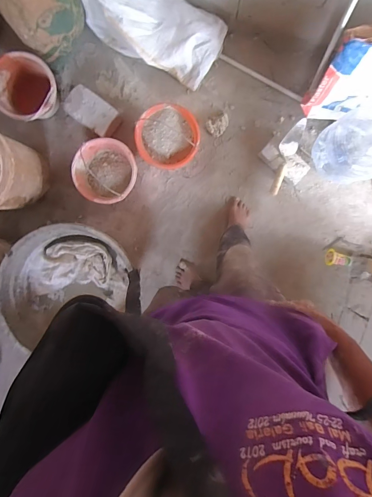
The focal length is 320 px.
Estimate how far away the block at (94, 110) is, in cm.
122.2
